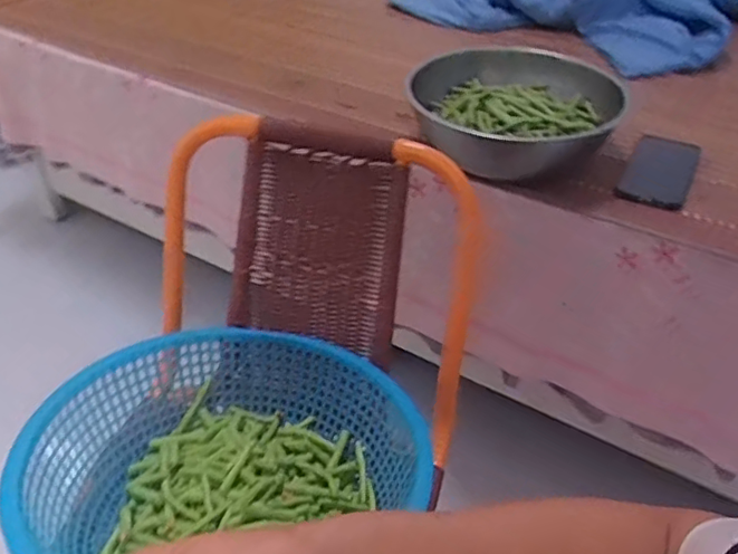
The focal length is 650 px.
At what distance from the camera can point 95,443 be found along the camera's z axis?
0.608m

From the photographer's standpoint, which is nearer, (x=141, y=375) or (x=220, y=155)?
(x=141, y=375)

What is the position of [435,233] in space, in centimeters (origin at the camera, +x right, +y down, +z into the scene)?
(8.9, -5.7, 85.9)

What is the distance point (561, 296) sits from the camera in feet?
2.668

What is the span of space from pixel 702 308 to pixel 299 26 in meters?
0.813

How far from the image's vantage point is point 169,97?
1.014 metres

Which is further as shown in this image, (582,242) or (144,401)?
(582,242)

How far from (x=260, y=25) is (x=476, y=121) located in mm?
616

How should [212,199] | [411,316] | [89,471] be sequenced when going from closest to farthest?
1. [89,471]
2. [411,316]
3. [212,199]

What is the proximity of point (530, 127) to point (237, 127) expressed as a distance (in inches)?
13.83

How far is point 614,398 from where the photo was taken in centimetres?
82.4

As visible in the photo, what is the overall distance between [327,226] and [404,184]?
97 mm

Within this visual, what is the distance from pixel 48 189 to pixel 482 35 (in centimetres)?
98.8

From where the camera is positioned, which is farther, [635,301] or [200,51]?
[200,51]

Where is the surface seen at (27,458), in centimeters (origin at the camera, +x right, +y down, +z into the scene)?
(-27.5, 14.6, 52.0)

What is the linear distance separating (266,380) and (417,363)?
413 millimetres

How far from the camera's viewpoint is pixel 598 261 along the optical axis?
2.517 ft

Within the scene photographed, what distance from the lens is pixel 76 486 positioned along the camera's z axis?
577 millimetres

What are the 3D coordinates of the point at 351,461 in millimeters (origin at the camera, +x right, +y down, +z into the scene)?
(-18, 182, 635)

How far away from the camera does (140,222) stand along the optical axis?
1.243 meters

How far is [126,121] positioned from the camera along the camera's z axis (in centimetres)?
108.1

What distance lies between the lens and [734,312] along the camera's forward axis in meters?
0.702

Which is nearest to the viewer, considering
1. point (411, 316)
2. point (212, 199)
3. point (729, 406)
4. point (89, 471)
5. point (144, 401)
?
point (89, 471)
